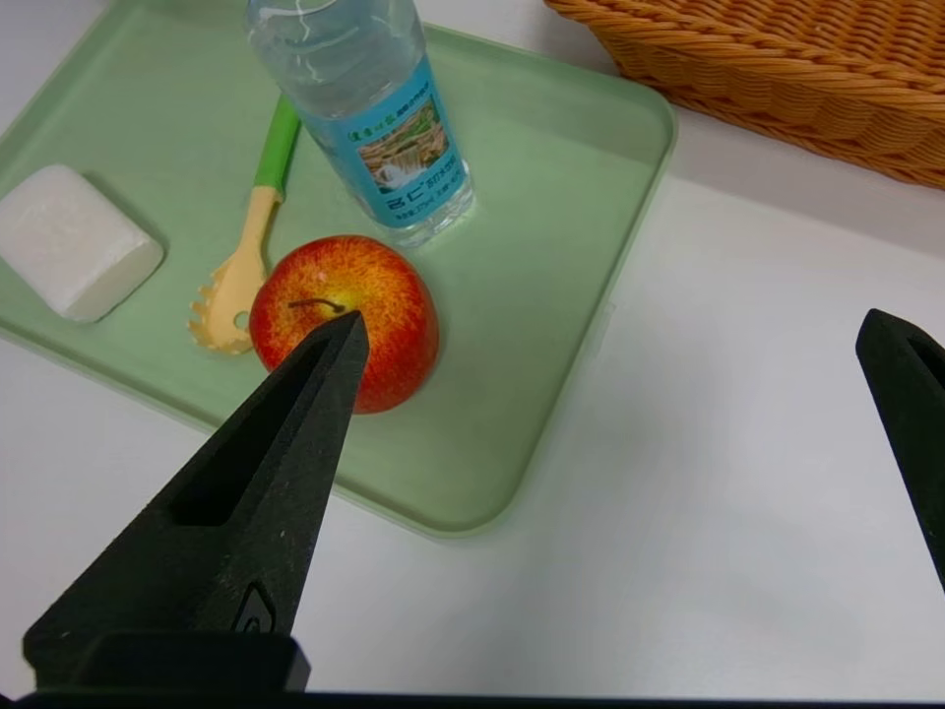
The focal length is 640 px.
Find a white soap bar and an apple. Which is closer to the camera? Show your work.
White soap bar: pixel (69, 241), depth ≈ 33.4 cm
Apple: pixel (388, 296), depth ≈ 26.6 cm
Compare the depths: 26.6 < 33.4
Closer: apple
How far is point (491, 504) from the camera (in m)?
0.300
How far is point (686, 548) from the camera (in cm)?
28.8
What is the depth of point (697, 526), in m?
0.291
